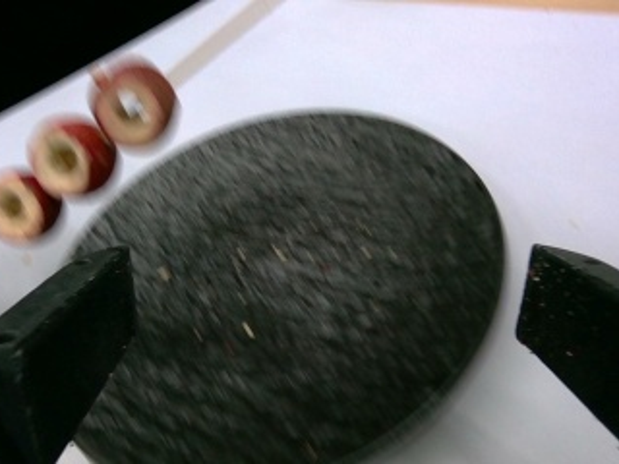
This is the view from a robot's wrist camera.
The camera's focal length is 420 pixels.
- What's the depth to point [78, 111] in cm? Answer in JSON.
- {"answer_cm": 40.5}
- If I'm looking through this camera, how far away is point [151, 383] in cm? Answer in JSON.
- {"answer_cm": 16.5}
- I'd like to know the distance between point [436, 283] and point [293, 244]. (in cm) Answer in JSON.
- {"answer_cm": 7.2}
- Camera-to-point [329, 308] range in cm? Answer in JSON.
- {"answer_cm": 17.6}
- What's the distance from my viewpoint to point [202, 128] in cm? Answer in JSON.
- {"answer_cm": 32.4}
